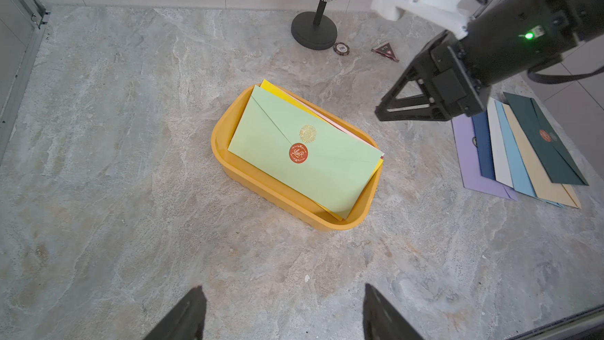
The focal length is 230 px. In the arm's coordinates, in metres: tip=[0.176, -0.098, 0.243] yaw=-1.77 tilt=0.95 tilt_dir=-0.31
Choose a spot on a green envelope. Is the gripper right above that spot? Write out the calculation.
Green envelope: at (327, 168)
Going straight down, the gripper lands at: (258, 290)
Gap right in the picture ≈ 0.094 m
Gap up in the picture ≈ 0.152 m
Picture right, in the arm's axes = (cos(yaw), sin(yaw)) = (cos(-1.77), sin(-1.77)) = (-0.198, -0.980)
Picture up, in the arm's axes = (-sin(yaw), cos(yaw)) = (0.980, -0.198)
Move = gap right × picture right + gap up × picture up = 0.094 × (-0.198, -0.980) + 0.152 × (0.980, -0.198) = (0.130, -0.122) m
New position = tip + move = (0.176, -0.098) + (0.130, -0.122) = (0.306, -0.220) m
Length of the move = √(0.130² + (-0.122)²) = 0.178 m
Lined up (within 0.02 m)? 0.178 ≥ 0.02, so no
